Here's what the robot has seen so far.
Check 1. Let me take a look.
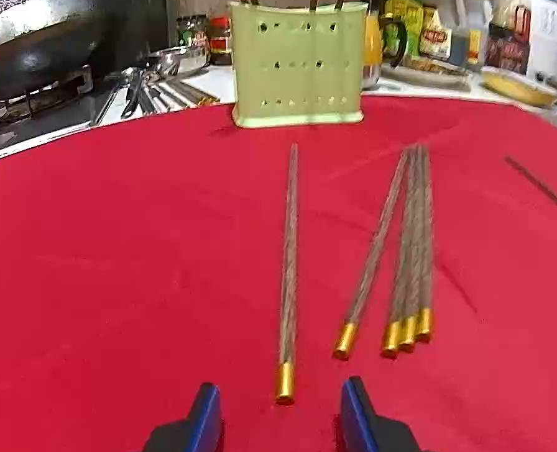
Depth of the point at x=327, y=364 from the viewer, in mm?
149 mm

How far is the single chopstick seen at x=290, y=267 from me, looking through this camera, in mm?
200 mm

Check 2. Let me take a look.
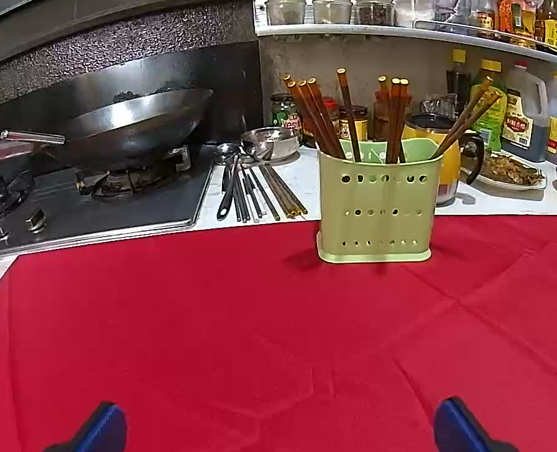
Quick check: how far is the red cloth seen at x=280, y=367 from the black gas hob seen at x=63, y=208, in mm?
577 mm

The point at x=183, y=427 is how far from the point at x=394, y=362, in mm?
188 mm

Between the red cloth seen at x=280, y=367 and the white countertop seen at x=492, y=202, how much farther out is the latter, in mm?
278 mm

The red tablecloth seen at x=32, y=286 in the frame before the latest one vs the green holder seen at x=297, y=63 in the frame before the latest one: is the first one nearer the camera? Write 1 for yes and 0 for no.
1

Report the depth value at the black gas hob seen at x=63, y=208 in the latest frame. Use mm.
670 mm

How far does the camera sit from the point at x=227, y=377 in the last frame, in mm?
307 mm

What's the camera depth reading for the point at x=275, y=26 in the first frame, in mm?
338 mm

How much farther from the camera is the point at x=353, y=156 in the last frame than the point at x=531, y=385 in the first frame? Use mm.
332 mm

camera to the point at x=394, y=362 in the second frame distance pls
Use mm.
308 mm

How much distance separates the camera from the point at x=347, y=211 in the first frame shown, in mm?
249 mm

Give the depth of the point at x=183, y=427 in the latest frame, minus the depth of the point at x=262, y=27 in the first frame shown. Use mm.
-78 mm

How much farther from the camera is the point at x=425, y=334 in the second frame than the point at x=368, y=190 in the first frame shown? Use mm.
60 mm

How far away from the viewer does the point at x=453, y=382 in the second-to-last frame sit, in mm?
139 mm

